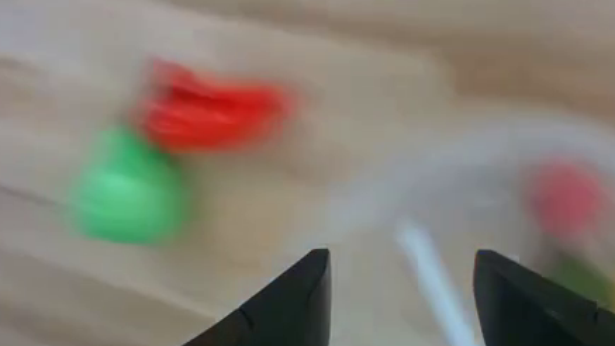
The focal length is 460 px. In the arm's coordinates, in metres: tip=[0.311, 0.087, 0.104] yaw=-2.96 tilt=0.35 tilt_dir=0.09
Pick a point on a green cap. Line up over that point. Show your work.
Green cap: pixel (130, 207)
Spot straight below the gripper: (475, 161)
Gap right in the image ~ -0.163 m
Gap up in the image ~ -0.028 m
Image right, in the arm's axes = (cos(yaw), sin(yaw)) = (cos(-2.96), sin(-2.96)) = (-0.984, -0.181)
Image up, in the arm's axes = (-sin(yaw), cos(yaw)) = (0.181, -0.984)
Move = gap right * image right + gap up * image up = -0.163 * (-0.984, -0.181) + (-0.028) * (0.181, -0.984) = (0.155, 0.057) m
Target = tip + move = (0.311, 0.087) + (0.155, 0.057) = (0.466, 0.144) m
Distance to move = sqrt(0.155**2 + 0.057**2) = 0.165 m
Lined up before moving (within 0.02 m)? 0.165 >= 0.02, so no
